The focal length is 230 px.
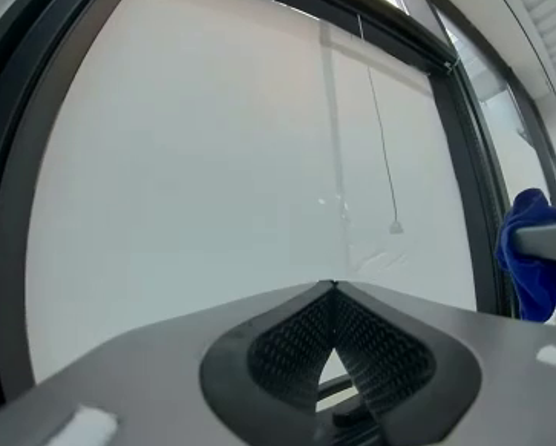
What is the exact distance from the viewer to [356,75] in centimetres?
41.3

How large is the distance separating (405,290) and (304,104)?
1.205 feet

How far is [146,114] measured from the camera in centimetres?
26.7

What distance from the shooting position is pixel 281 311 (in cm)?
8.9

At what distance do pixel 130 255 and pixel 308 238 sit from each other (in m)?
0.22

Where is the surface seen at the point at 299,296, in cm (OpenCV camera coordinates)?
(0.8, 3.2, 10.1)

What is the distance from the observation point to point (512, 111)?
4.021 feet

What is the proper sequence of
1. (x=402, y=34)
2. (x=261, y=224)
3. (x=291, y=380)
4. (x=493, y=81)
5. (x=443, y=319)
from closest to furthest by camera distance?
(x=443, y=319)
(x=291, y=380)
(x=261, y=224)
(x=402, y=34)
(x=493, y=81)

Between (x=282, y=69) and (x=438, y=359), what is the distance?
1.394 ft

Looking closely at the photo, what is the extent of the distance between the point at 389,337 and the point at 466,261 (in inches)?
22.05

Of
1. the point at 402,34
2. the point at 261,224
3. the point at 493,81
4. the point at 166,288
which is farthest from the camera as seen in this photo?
the point at 493,81

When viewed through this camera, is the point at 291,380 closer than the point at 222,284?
Yes

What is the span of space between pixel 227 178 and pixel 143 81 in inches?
7.09

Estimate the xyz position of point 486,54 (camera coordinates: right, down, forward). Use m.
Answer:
(1.596, -1.276, 1.030)

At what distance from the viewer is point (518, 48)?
0.90 meters

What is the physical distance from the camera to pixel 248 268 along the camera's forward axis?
0.953 ft

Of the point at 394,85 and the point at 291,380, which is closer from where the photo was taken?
the point at 291,380

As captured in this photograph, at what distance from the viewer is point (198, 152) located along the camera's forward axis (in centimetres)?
28.7

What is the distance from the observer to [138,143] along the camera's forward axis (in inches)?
10.33

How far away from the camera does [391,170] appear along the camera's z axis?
0.40 metres

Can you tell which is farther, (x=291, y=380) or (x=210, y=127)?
(x=210, y=127)

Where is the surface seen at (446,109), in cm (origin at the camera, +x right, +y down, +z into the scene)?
(47.6, -31.4, 49.5)

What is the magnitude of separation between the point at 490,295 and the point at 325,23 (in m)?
0.77
